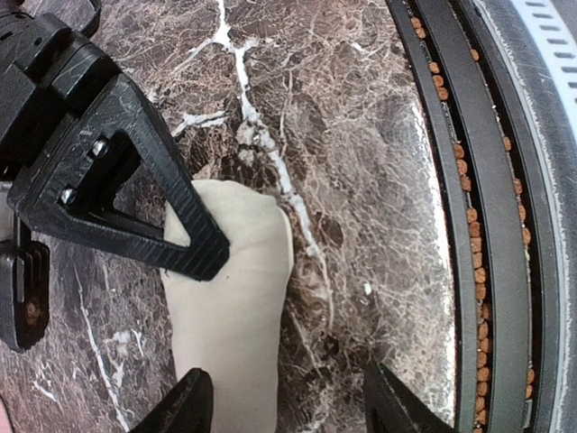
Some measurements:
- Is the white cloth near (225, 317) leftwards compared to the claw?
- yes
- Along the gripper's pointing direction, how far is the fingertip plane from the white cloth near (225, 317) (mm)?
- 22 mm
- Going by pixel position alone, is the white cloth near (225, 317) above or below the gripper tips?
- above
